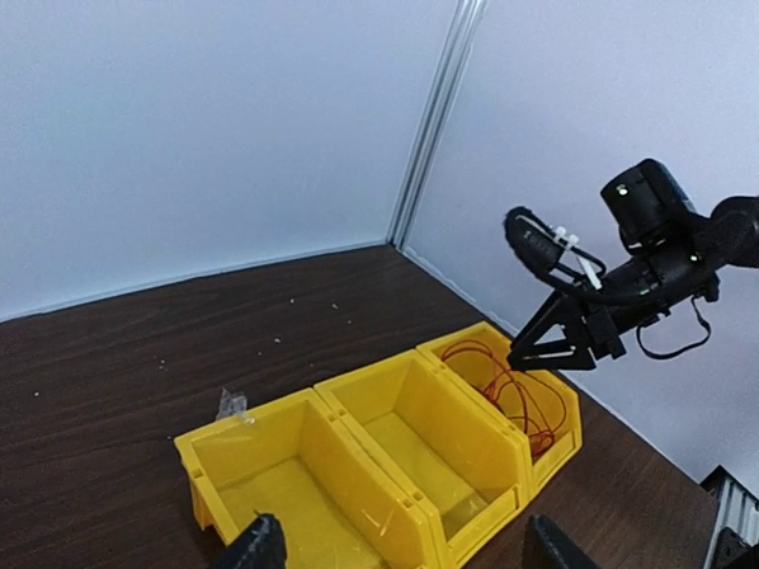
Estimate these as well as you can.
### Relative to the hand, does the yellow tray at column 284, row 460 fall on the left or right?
left

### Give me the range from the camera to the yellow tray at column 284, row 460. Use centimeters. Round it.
35

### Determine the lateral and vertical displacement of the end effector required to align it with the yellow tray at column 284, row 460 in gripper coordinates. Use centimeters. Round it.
10 left, 17 down

